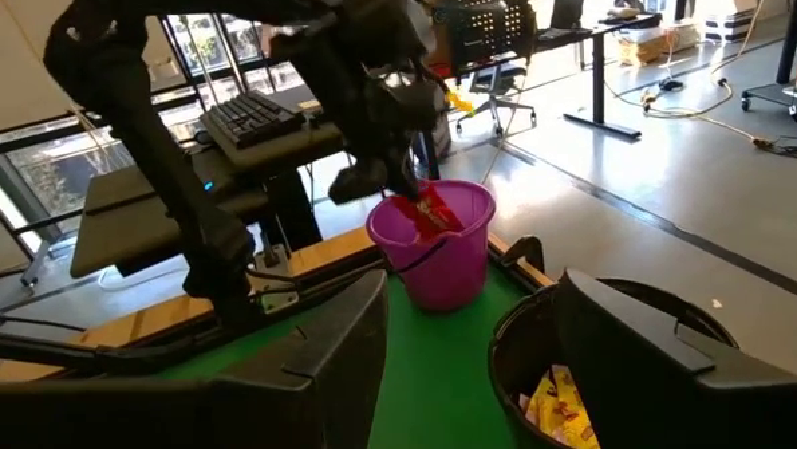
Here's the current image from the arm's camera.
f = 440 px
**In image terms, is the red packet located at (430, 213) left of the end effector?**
Yep.

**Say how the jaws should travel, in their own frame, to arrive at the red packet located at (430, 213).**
1.9 centimetres left, 13.1 centimetres down and 40.0 centimetres forward.

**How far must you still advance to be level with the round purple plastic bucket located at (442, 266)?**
Around 37.1 centimetres.

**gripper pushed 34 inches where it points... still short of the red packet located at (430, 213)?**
Nope.

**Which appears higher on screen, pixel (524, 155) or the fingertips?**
Pixel (524, 155).

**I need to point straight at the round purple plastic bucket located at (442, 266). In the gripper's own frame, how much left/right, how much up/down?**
0.4 centimetres left and 18.7 centimetres down.

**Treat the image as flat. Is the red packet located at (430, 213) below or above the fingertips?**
Above.

